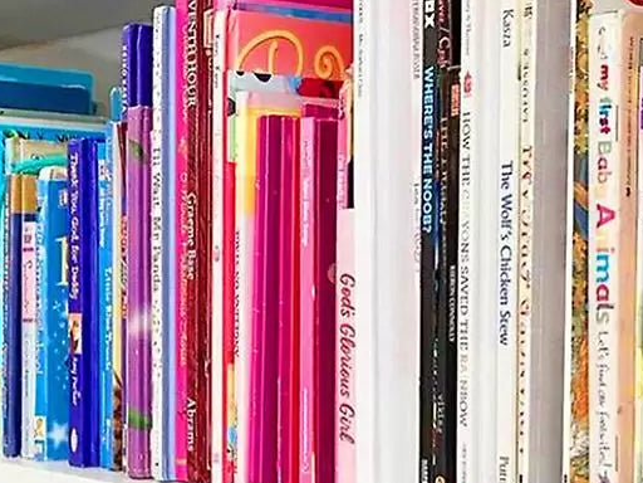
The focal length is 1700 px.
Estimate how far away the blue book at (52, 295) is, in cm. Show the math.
Edge pixels: (52, 166), (52, 461)
Actual size ~ 20.9 cm
Size in pixels = 461 - 166 = 295 px
Distance = focal length * actual size / size in pixels = 1700 * 20.9 / 295 = 120.4 cm
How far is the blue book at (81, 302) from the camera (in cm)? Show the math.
Edge pixels: (83, 138), (81, 466)
Actual size ~ 23.0 cm
Size in pixels = sqrt((83 - 81)**2 + (466 - 138)**2) = 328 px
Distance = focal length * actual size / size in pixels = 1700 * 23.0 / 328 = 119.2 cm
